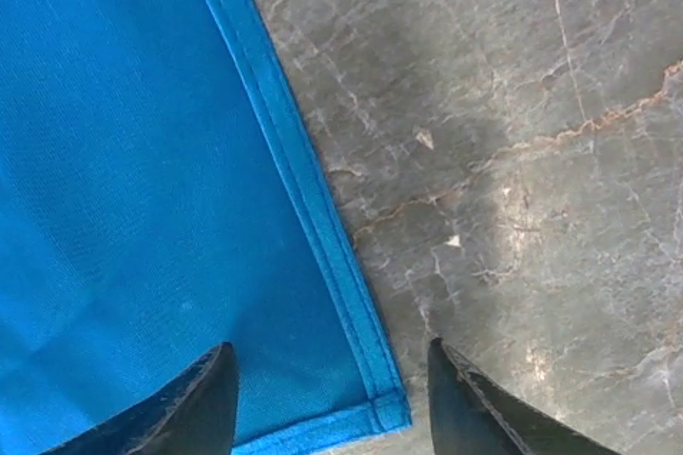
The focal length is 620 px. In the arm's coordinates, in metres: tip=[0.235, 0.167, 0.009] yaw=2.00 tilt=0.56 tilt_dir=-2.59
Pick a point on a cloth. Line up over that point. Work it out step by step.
Cloth: pixel (36, 215)
Going straight down, the gripper lands at: (333, 353)
Offset right in the picture ~ -0.070 m
Offset up in the picture ~ 0.034 m
Picture right, in the arm's axes = (cos(yaw), sin(yaw)) = (cos(2.00), sin(2.00)) = (-0.416, 0.909)
Picture up, in the arm's axes = (-sin(yaw), cos(yaw)) = (-0.909, -0.416)
Move = offset right * picture right + offset up * picture up = -0.070 * (-0.416, 0.909) + 0.034 * (-0.909, -0.416) = (-0.002, -0.078) m
Target = tip + move = (0.235, 0.167) + (-0.002, -0.078) = (0.233, 0.089) m
Distance to move = sqrt((-0.002)**2 + (-0.078)**2) = 0.078 m
Lined up before moving (within 0.02 m)? 0.078 >= 0.02, so no
